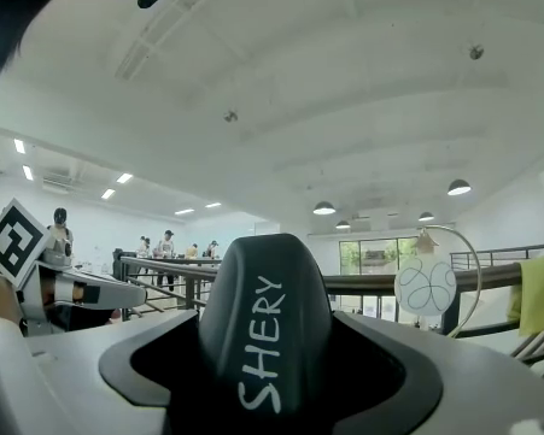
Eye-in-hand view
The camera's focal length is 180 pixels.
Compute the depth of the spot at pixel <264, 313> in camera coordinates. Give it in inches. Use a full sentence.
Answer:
From the viewpoint of this photo, the spot at pixel <264, 313> is 2.9 in away.
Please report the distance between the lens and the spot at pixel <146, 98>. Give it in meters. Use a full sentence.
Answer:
The depth of the spot at pixel <146, 98> is 2.124 m.
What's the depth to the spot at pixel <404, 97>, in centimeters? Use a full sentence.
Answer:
The depth of the spot at pixel <404, 97> is 232.1 cm.
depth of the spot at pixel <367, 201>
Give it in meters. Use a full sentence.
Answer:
The camera sees the spot at pixel <367, 201> at a depth of 5.506 m.
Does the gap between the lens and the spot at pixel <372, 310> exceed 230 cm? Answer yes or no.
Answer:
yes
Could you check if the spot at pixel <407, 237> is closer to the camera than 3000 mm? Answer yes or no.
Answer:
no
